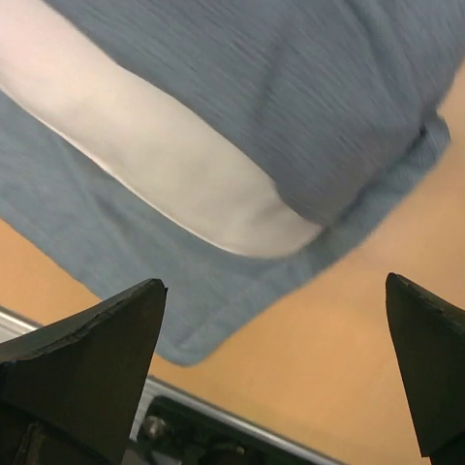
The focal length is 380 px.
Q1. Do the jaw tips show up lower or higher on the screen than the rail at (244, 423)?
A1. higher

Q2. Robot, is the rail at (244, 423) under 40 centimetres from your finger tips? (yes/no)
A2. yes

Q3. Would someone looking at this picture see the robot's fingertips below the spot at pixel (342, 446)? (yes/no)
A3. no

